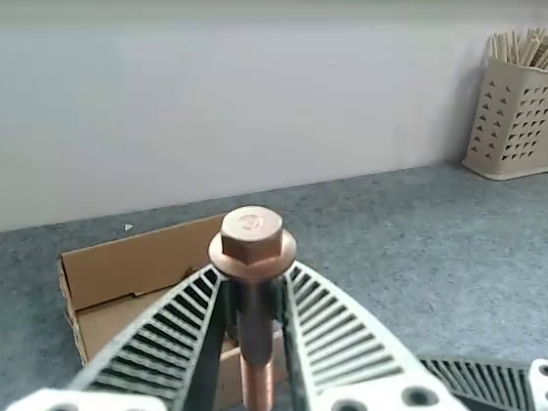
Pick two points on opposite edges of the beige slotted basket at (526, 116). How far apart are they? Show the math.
True size: about 15.6 cm
Edge pixels: (510, 178), (538, 69)
Apparent size = sqrt((538 - 510)^2 + (178 - 69)^2) = 113 px
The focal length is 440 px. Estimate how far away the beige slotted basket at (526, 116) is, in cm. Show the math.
Distance from the camera = focal length * true size / apparent size = 440 * 15.6 / 113 = 60.7 cm
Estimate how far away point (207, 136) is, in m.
0.509
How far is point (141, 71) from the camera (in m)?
0.449
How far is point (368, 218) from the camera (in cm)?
52.4
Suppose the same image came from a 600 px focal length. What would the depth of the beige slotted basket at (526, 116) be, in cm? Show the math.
Distance from the camera = focal length * true size / apparent size = 600 * 15.6 / 113 = 82.8 cm
